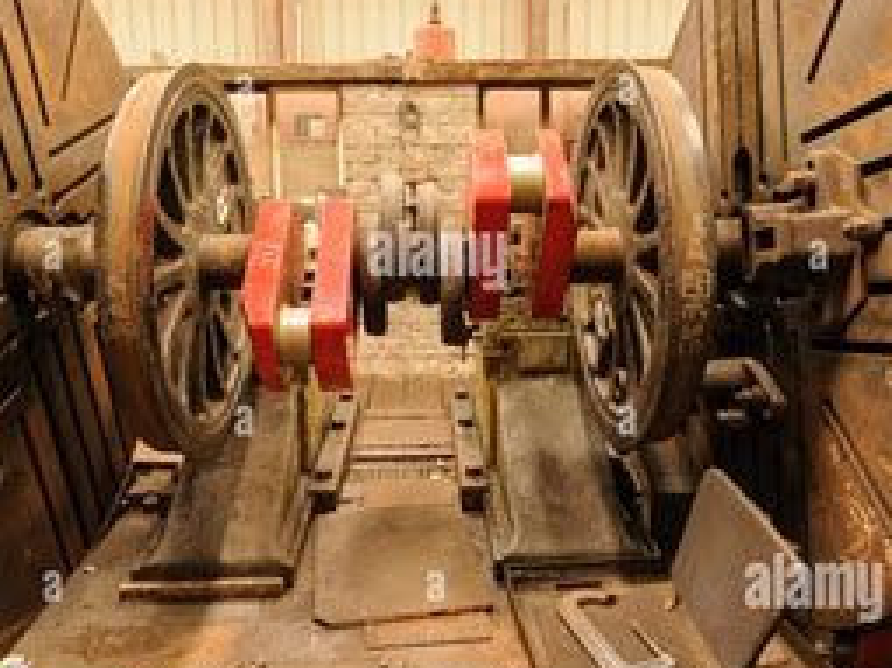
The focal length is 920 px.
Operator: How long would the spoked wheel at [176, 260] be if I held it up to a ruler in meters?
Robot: 1.34 m
